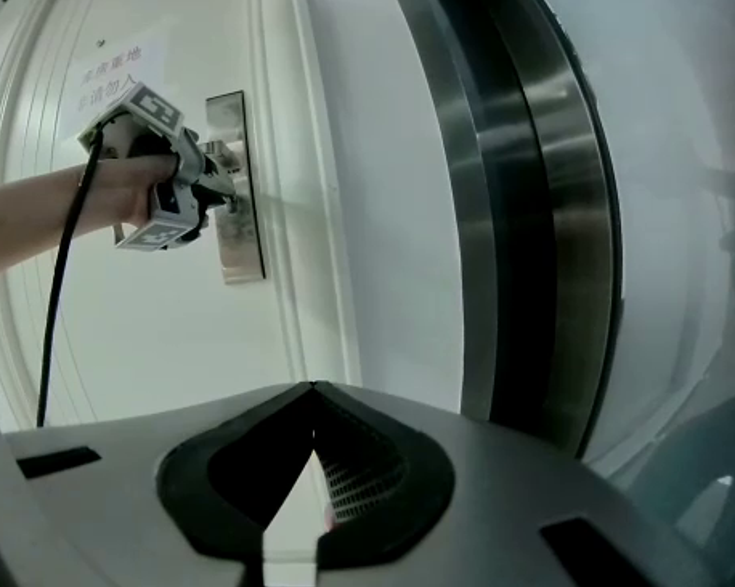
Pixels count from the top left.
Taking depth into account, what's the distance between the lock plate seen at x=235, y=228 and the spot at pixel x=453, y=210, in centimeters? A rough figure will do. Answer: Around 35 cm.
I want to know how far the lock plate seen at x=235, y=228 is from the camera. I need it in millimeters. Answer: 328 mm, roughly.
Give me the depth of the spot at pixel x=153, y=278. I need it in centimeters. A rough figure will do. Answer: Estimated at 31 cm.
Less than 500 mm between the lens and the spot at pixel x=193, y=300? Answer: yes
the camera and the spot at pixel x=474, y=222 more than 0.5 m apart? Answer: no
